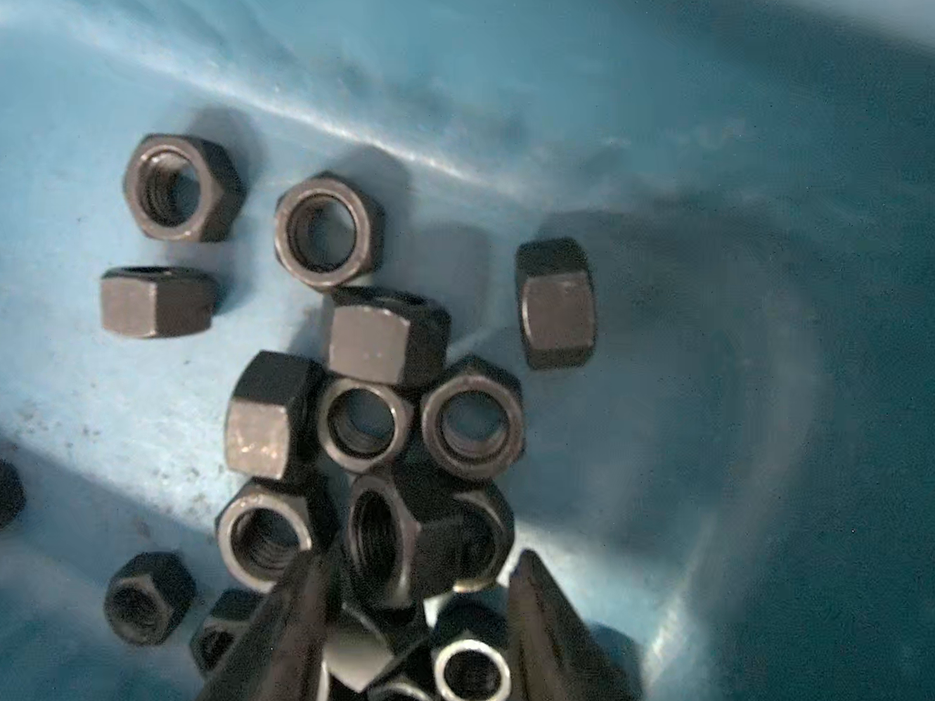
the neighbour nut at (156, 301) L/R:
left
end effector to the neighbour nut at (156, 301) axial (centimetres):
2
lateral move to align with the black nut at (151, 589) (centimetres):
left 6
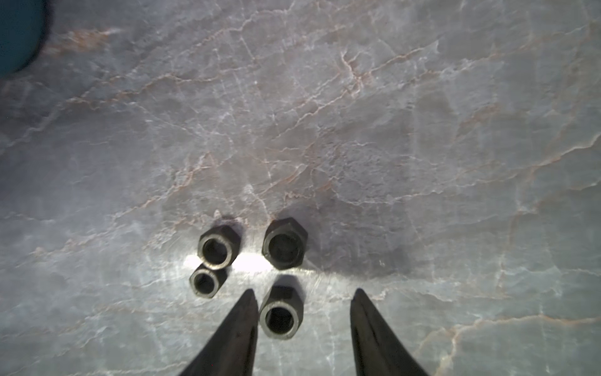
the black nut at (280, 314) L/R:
left
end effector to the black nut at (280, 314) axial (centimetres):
2
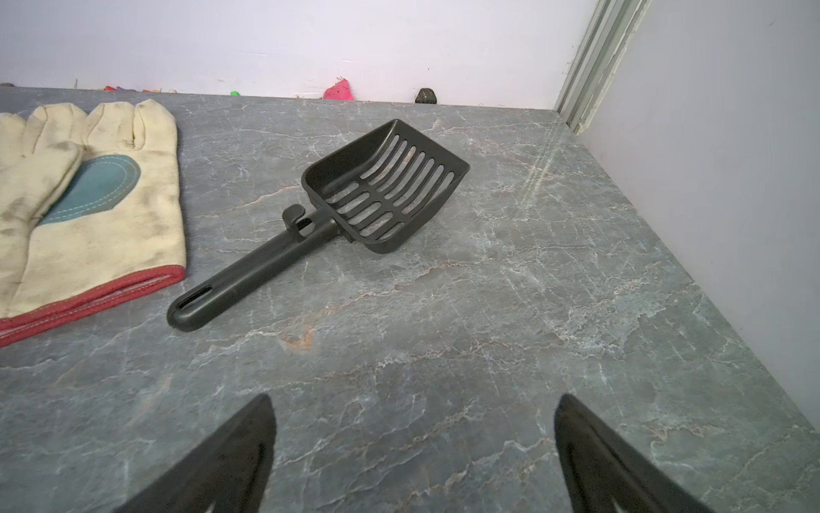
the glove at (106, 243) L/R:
left
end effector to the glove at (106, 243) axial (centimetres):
11
